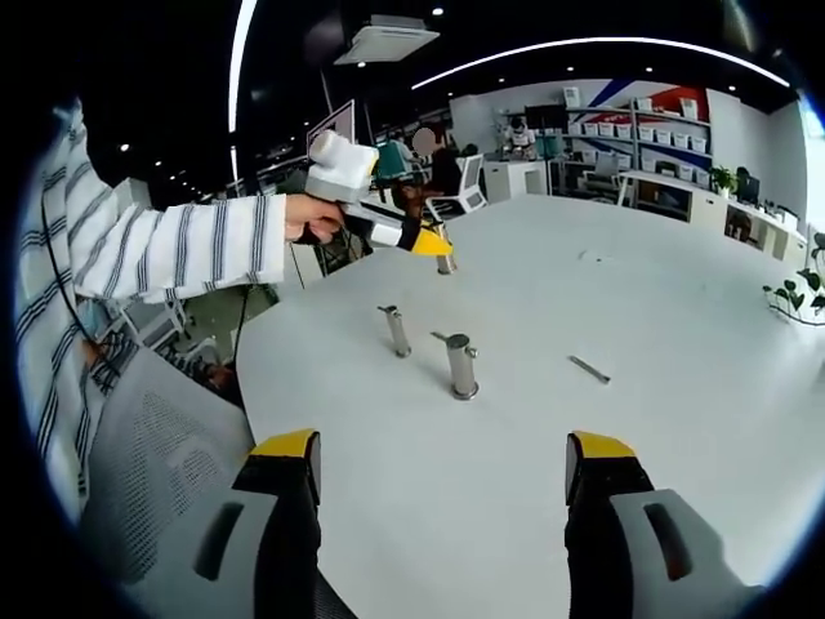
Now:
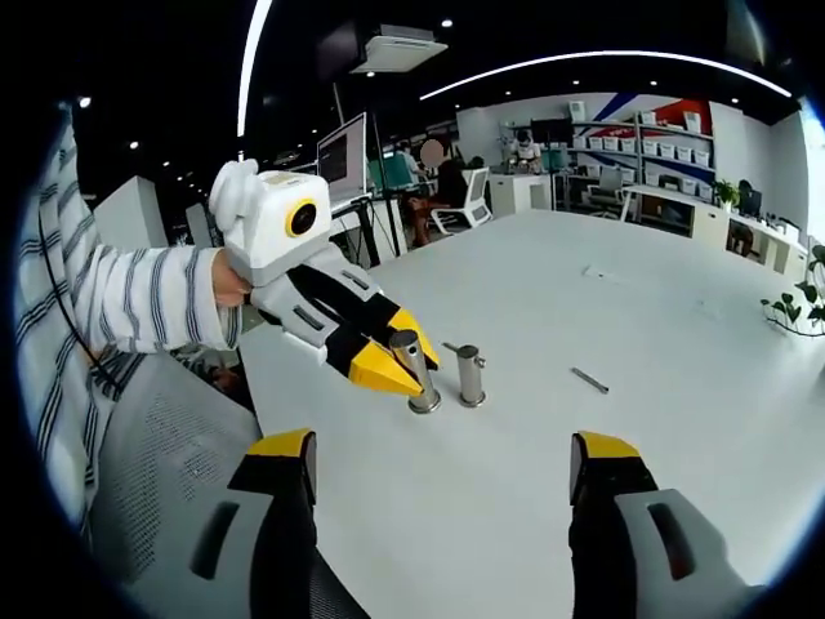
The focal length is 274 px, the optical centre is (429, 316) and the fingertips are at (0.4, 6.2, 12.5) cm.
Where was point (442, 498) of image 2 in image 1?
[436, 495]
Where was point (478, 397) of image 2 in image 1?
[471, 389]
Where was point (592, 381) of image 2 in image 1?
[591, 370]
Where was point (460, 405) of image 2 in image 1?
[452, 397]
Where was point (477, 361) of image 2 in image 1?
[468, 351]
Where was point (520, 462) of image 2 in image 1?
[515, 457]
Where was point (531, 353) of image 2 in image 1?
[527, 341]
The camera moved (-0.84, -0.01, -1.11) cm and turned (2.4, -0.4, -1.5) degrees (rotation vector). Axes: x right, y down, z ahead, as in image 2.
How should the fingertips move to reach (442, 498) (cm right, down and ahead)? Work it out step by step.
In image 1: (436, 495)
Lens distortion: too large to triangulate
Estimated depth ~ 18.1 cm
Right of the camera ~ 1.0 cm
Down from the camera ~ 14.3 cm
Offset = (right, down, depth) - fingertips = (1.0, 14.3, 18.1) - (0.4, 6.2, 12.5) = (0.6, 8.1, 5.6) cm
Between the fingers? no
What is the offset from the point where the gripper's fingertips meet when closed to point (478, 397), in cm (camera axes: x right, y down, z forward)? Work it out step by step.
In image 1: (471, 389)
Lens distortion: small
Corrected for the turn = (471, 389) rotated by (-2.4, 0.4, 1.5) degrees = (471, 403)
Shift in x = 471 - 478 = -7 px, too small to triangulate
Estimated depth ~ 25.9 cm
Right of the camera ~ 4.8 cm
Down from the camera ~ 8.1 cm
Offset = (right, down, depth) - fingertips = (4.8, 8.1, 25.9) - (0.4, 6.2, 12.5) = (4.4, 1.9, 13.4) cm
Between the fingers? no
